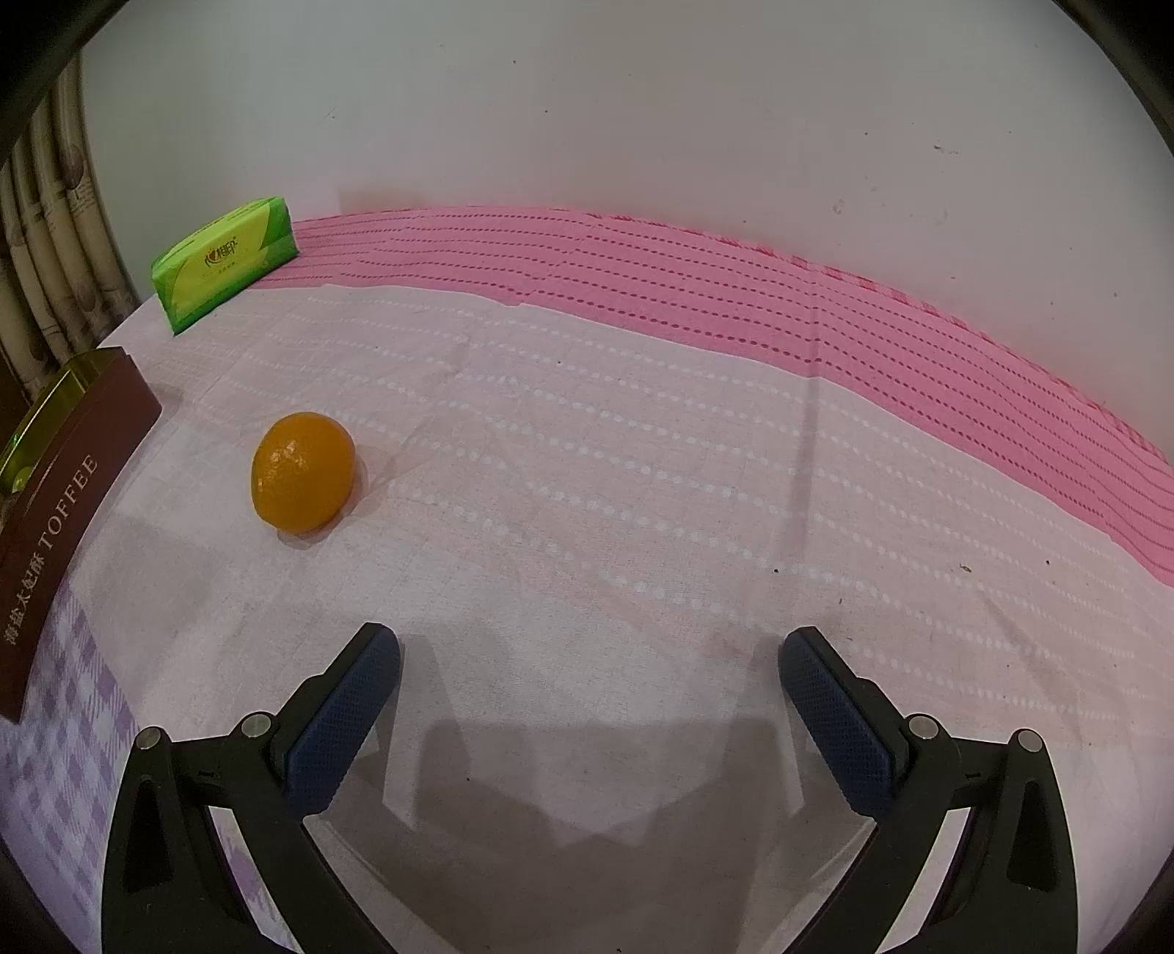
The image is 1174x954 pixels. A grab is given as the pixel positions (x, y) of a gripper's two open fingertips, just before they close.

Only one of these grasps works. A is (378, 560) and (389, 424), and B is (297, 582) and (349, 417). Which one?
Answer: B

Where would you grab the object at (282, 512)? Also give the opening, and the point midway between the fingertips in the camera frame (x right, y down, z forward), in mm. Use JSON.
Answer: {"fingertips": [[247, 548], [382, 436]], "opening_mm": 63, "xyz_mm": [-93, -2, 133]}

